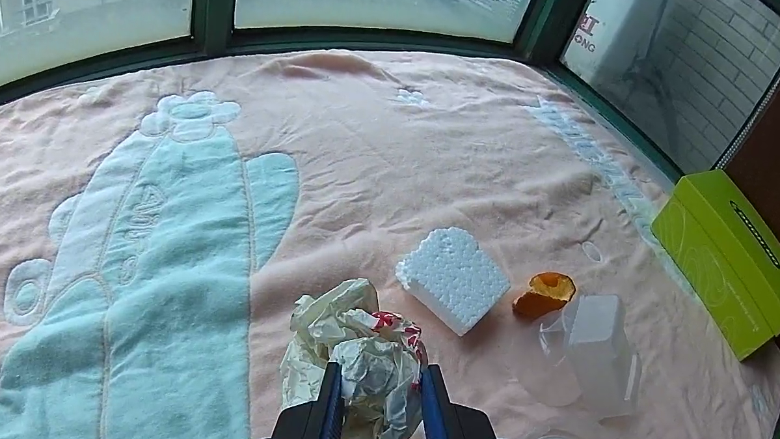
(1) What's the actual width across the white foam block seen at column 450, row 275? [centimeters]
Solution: 6.0 cm.
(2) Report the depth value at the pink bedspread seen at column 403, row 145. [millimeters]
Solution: 375 mm.
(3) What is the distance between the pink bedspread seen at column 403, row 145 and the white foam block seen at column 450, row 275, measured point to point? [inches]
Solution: 7.0 in.
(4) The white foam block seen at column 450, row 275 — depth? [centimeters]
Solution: 25.0 cm.
